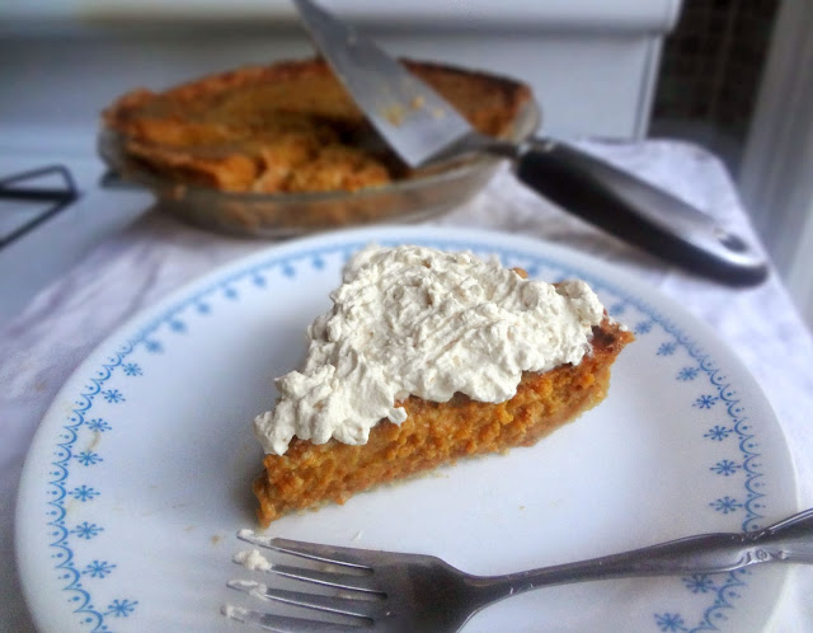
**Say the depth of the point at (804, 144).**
0.528 m

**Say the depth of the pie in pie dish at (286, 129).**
0.481 m

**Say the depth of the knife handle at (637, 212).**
0.418 m

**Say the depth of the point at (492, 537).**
0.319 m

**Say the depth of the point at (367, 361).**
0.327 m

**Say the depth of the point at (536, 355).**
0.330 m

